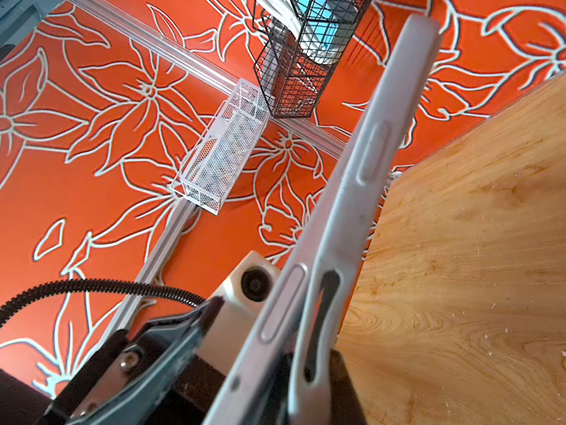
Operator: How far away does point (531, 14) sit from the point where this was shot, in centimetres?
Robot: Approximately 38.5 cm.
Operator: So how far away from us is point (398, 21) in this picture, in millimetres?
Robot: Maybe 490 mm.
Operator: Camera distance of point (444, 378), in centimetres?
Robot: I'd say 39.0 cm.
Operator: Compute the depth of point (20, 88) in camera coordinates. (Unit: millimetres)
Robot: I'd say 786 mm.
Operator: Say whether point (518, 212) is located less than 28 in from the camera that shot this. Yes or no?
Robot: Yes
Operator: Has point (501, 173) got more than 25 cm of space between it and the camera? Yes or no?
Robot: Yes
